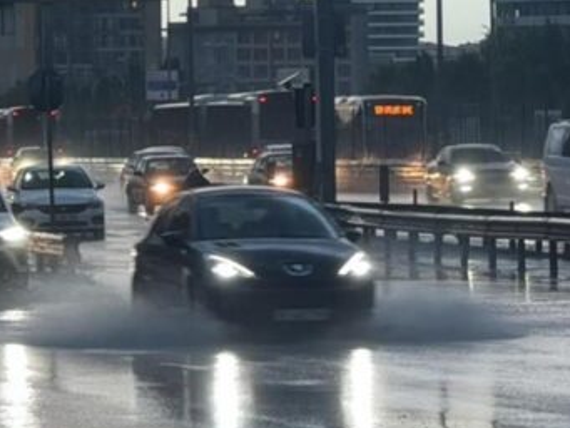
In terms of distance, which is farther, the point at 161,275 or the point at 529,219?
the point at 529,219

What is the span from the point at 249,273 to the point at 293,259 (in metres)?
0.43

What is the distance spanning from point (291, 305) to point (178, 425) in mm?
7444

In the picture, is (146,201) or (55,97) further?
(146,201)

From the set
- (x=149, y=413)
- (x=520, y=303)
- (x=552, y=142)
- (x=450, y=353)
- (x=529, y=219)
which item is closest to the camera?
(x=149, y=413)

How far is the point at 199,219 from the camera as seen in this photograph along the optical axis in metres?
26.0

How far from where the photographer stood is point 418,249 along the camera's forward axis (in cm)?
4459

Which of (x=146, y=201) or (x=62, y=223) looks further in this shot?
(x=146, y=201)

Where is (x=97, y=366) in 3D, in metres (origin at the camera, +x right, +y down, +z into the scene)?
(-1.54, 1.26, 21.86)

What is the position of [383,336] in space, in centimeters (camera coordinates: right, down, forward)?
(92, 115, 2465)

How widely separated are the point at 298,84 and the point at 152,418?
27.8 meters

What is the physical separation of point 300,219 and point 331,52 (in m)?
17.1

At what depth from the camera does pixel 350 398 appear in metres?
18.6

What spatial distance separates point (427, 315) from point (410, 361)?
5083 millimetres

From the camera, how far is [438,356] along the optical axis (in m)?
22.3

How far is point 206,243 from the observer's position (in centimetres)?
2550

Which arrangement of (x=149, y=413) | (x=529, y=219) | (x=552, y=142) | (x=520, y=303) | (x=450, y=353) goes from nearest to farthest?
1. (x=149, y=413)
2. (x=450, y=353)
3. (x=520, y=303)
4. (x=529, y=219)
5. (x=552, y=142)

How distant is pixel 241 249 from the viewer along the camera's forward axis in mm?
24939

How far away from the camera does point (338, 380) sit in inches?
793

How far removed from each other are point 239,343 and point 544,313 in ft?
16.8

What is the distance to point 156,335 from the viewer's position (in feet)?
82.1

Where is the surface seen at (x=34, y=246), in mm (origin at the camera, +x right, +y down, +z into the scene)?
(-3596, 466, 38036)

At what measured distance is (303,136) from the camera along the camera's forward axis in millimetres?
46319
